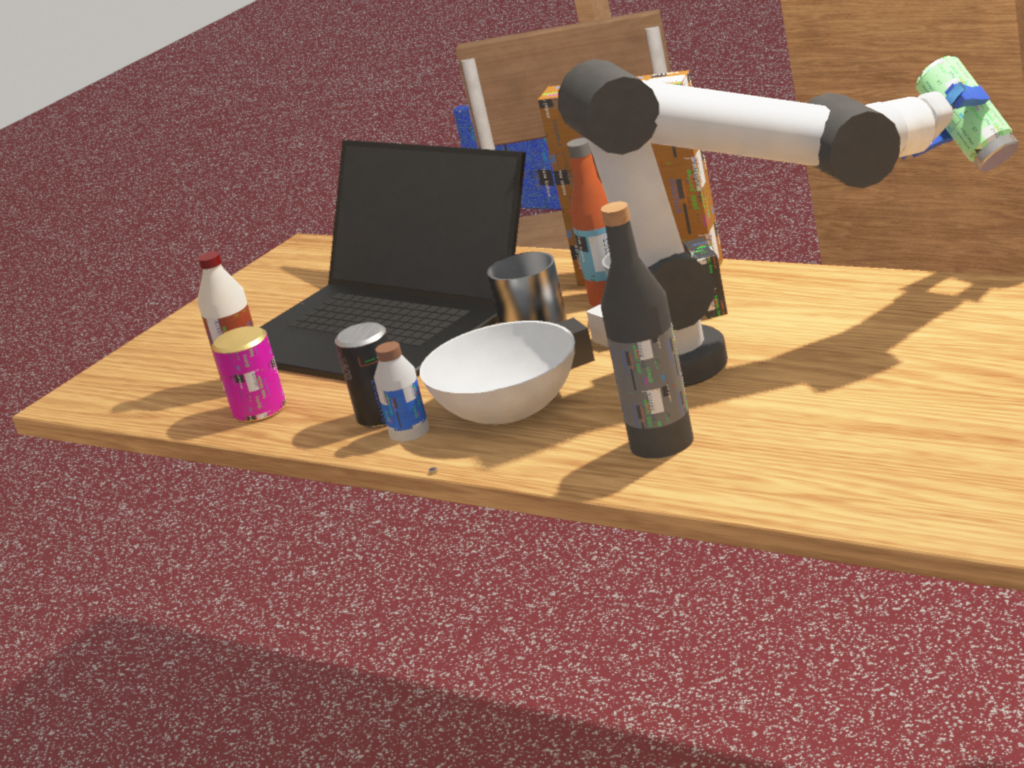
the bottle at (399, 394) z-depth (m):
2.48
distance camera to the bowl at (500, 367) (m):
2.59
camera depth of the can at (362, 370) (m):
2.52
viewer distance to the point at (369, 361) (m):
2.52
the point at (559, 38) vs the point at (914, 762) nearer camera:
point at (914, 762)
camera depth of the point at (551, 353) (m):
2.56
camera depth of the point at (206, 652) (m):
3.81
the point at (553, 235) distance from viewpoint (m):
4.09
